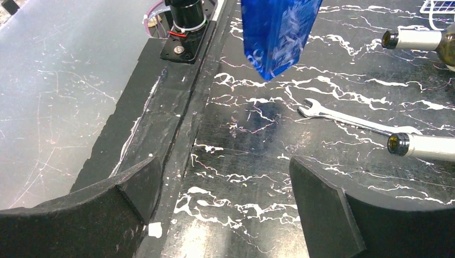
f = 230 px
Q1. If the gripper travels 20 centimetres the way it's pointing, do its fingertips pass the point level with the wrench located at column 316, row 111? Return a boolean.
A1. True

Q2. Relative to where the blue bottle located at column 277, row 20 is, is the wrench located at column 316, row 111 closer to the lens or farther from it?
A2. Farther

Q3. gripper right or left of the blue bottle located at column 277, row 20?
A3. Left

